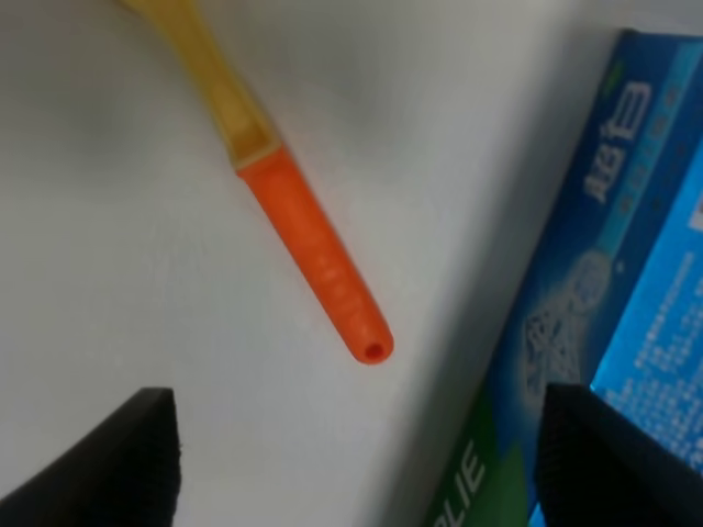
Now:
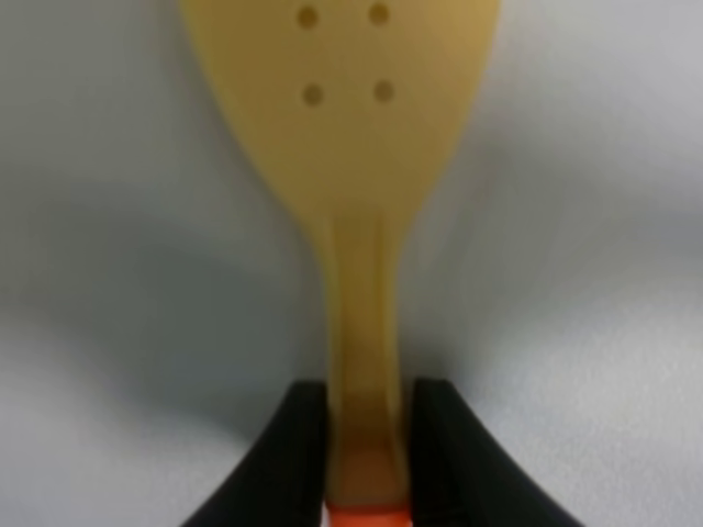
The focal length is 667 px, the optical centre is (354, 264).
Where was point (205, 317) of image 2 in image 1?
[107, 85]
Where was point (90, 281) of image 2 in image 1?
[29, 62]
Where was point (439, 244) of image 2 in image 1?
[254, 29]
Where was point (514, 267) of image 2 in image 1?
[303, 43]
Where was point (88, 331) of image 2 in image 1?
[31, 97]
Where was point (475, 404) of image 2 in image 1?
[291, 141]
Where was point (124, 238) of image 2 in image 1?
[49, 31]
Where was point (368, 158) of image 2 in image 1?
out of view
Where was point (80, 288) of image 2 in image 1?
[23, 67]
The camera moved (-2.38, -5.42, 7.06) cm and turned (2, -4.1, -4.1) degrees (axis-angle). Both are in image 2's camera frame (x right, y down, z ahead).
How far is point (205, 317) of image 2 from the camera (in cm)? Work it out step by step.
Match in image 1: (107, 85)
Lens distortion: small
Corrected for the turn = (107, 85) rotated by (-2, 4.1, 4.1) degrees = (174, 99)
Shift in y = 99 - 317 = -218 px
Pixels from centre = 99 - 264 = -165 px
Depth = (focal length * move down - pixels from centre * move ahead) / shift = (667 * (-5.42) - (-165) * 7.06) / (-218) = (-3615.14 - (-1164.9)) / (-218) = -2450.24 / (-218) = 11.2 cm
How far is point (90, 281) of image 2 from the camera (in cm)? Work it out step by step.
Match in image 1: (29, 62)
Lens distortion: small
Corrected for the turn = (29, 62) rotated by (-2, 4.1, 4.1) degrees = (103, 73)
Shift in y = 73 - 281 = -208 px
Pixels from centre = 73 - 264 = -191 px
Depth = (focal length * move down - pixels from centre * move ahead) / shift = (667 * (-5.42) - (-191) * 7.06) / (-208) = (-3615.14 - (-1348.46)) / (-208) = -2266.68 / (-208) = 10.9 cm
